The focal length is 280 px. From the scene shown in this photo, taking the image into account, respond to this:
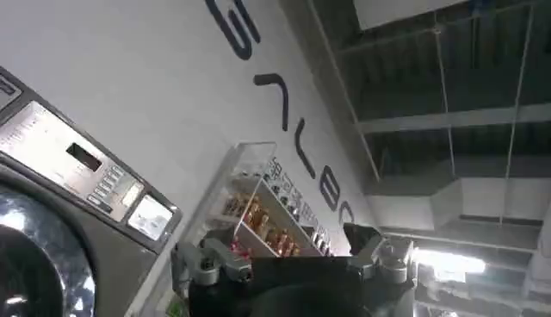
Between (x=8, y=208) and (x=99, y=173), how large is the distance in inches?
6.49

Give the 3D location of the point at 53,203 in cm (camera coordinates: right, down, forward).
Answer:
(-46.0, 8.4, 56.9)

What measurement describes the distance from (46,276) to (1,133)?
299mm

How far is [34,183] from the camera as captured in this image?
54.1 centimetres

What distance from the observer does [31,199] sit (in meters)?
0.543

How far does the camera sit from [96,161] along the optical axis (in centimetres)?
63.7

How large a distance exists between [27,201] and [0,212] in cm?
4.0

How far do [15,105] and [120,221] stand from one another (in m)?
0.317

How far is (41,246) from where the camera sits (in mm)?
565

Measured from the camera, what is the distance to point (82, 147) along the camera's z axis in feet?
2.007

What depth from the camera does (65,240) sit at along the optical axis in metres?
0.595

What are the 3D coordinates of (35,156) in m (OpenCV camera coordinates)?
(-0.475, -0.013, 0.544)

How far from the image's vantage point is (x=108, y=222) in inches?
25.92

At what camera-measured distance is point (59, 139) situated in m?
0.577

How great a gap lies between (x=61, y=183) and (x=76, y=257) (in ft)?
0.558

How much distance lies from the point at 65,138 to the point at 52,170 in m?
0.072

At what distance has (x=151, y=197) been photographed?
2.477ft

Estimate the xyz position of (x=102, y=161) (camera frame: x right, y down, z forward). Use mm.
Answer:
(-406, -3, 647)
